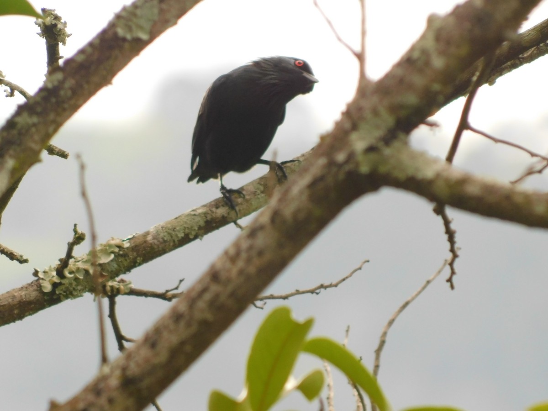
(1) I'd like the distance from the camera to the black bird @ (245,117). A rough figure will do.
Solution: 32 in
